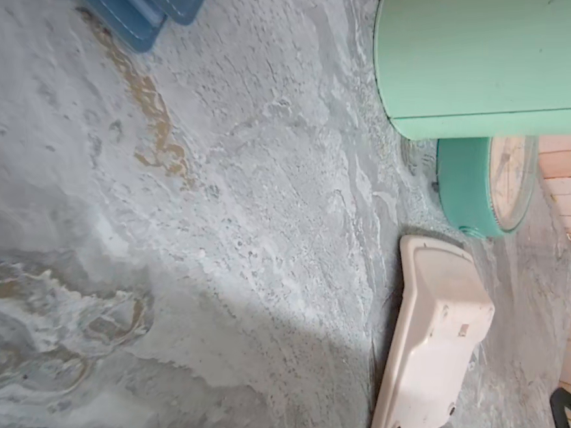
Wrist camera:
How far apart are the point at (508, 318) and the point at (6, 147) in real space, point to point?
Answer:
About 50.4 centimeters.
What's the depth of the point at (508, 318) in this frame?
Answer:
About 48.7 centimeters.
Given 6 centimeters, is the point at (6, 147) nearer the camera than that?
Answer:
No.
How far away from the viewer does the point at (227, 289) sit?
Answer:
About 20.3 centimeters.
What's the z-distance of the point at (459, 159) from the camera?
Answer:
About 32.0 centimeters.
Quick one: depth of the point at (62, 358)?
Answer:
About 15.5 centimeters.
